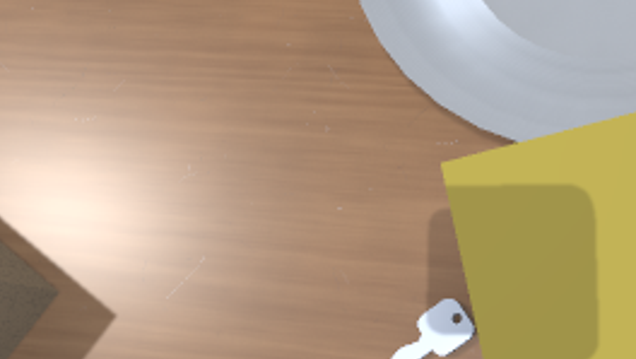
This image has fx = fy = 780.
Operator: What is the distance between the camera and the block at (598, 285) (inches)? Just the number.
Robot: 7.6
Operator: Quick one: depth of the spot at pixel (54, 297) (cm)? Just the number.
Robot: 35.9
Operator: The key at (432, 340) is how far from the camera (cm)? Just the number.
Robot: 29.5
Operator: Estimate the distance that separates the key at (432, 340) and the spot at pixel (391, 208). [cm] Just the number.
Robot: 5.7
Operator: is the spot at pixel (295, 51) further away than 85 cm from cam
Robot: no
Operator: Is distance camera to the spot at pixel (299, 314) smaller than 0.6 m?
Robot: yes
